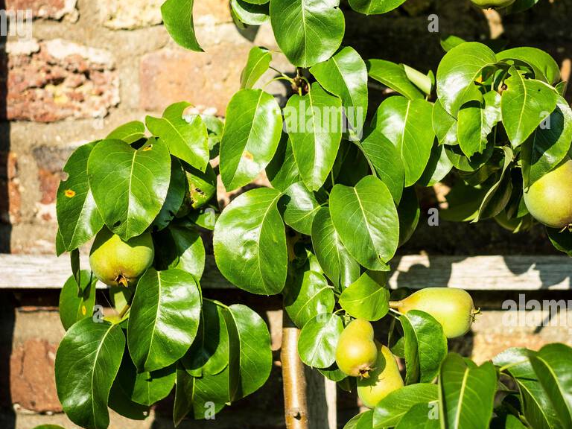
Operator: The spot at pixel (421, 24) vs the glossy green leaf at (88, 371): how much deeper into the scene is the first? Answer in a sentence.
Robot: It's 14.6 cm farther away.
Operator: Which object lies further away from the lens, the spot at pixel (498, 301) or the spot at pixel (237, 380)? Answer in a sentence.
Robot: The spot at pixel (498, 301) is farther.
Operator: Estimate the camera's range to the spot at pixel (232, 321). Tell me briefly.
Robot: Maybe 80.1 cm.
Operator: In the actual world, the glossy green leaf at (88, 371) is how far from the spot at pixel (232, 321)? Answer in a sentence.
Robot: It's about 11.6 cm.
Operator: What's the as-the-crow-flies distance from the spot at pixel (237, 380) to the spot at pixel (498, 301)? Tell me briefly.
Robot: Best guess: 26.2 cm.
